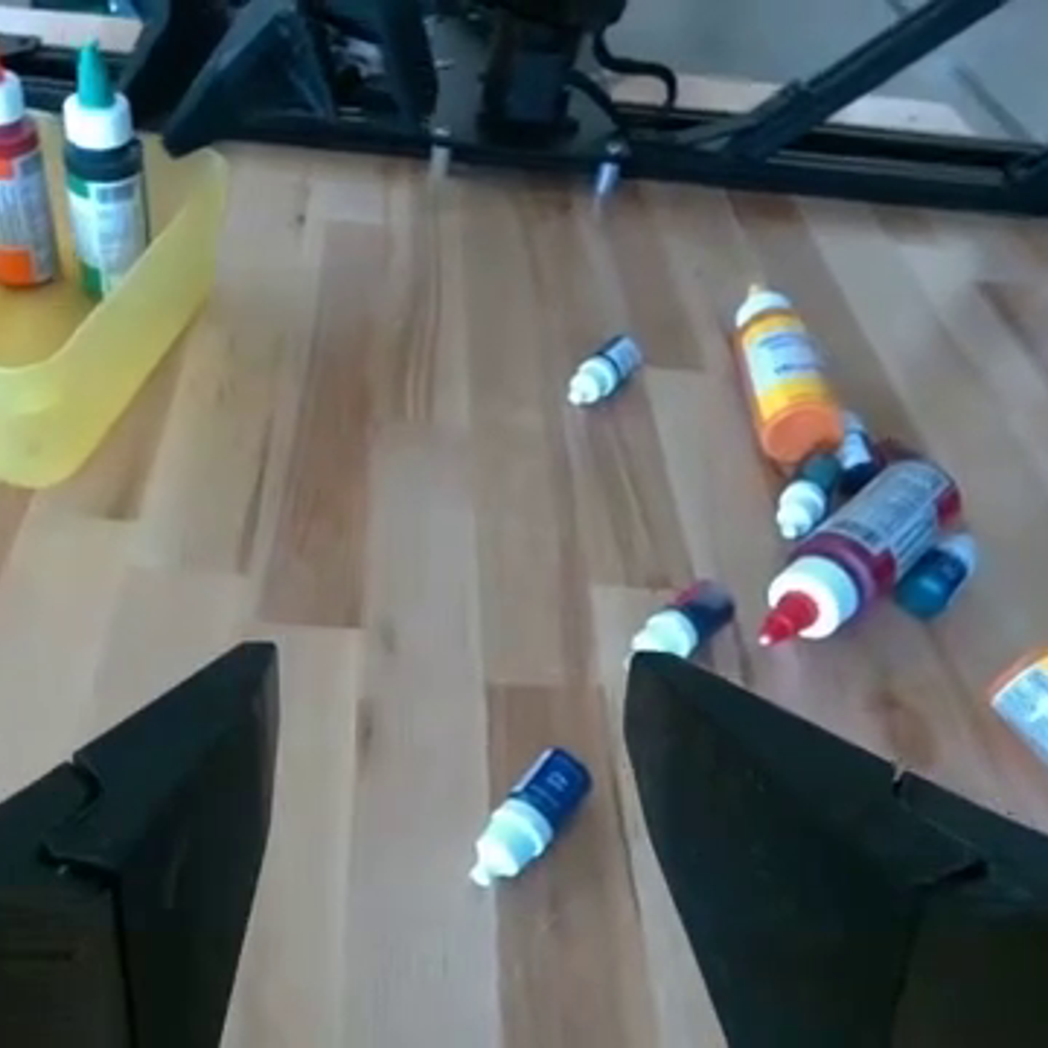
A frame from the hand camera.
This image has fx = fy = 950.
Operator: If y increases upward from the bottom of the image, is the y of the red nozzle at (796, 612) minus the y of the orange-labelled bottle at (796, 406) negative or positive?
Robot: negative
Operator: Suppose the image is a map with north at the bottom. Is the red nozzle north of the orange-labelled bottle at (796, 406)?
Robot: yes
